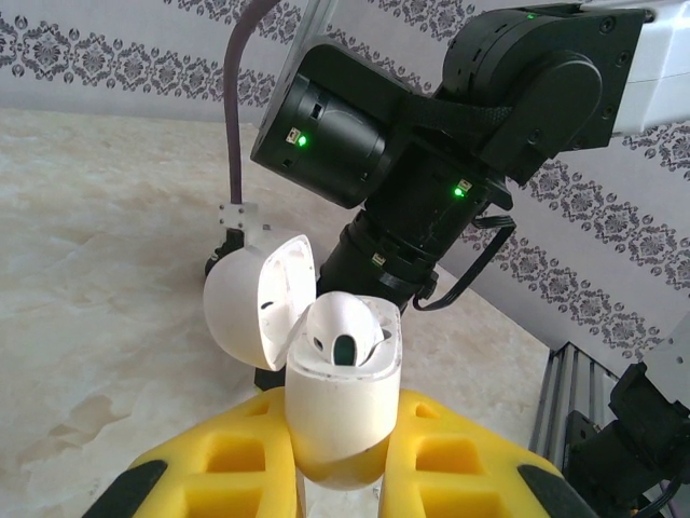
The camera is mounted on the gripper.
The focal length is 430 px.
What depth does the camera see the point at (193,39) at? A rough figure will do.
It's 0.67 m away.
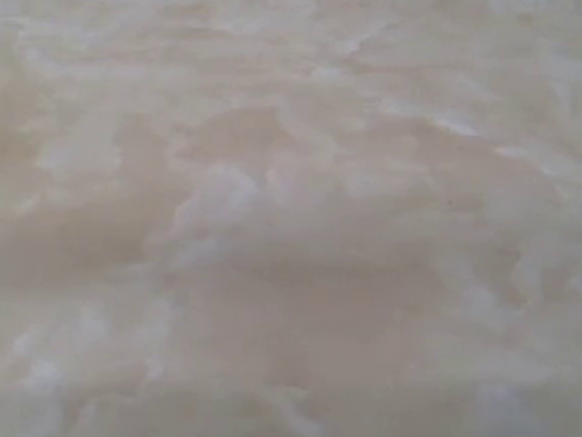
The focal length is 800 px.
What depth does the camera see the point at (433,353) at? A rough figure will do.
It's 0.21 m away.
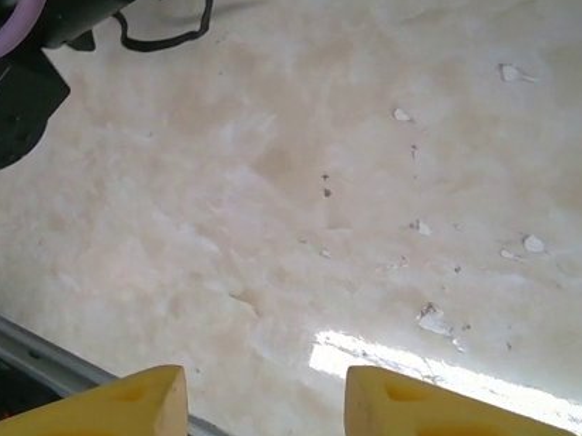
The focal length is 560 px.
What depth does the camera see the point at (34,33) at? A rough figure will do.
It's 0.23 m away.
